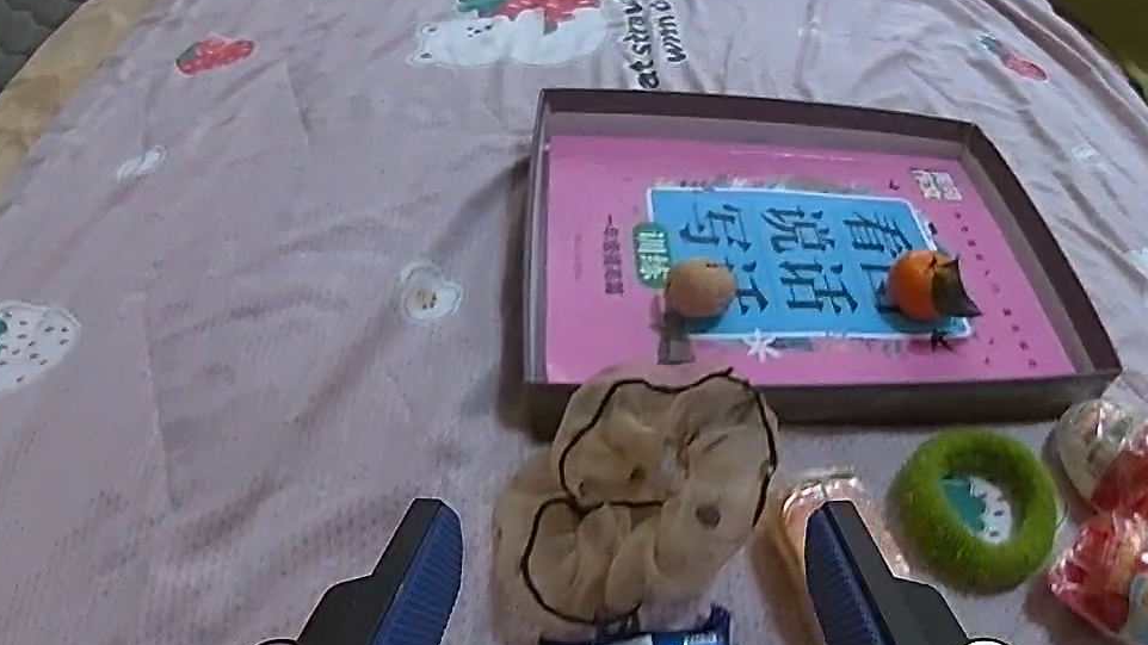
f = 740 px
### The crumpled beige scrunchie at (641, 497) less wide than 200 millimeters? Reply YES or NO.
YES.

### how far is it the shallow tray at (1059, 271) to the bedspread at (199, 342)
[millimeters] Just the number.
461

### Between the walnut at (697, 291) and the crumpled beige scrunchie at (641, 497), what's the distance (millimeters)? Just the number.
121

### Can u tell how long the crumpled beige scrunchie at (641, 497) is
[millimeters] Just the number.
114

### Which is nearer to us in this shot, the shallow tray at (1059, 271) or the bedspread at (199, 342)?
bedspread

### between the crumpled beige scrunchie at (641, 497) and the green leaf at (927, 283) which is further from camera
green leaf

